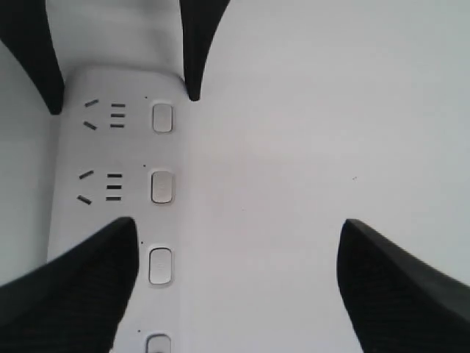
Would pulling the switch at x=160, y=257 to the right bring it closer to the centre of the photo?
yes

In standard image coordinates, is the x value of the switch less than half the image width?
yes

